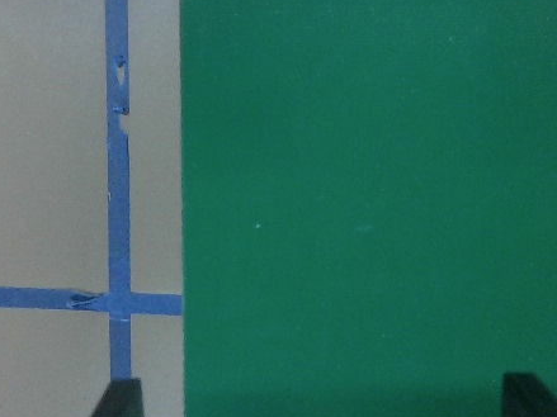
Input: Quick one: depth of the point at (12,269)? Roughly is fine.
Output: 28 centimeters
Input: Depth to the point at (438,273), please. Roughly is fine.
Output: 20 centimeters
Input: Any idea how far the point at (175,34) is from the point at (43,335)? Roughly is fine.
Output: 15 centimeters
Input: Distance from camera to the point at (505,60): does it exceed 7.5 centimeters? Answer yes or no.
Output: yes
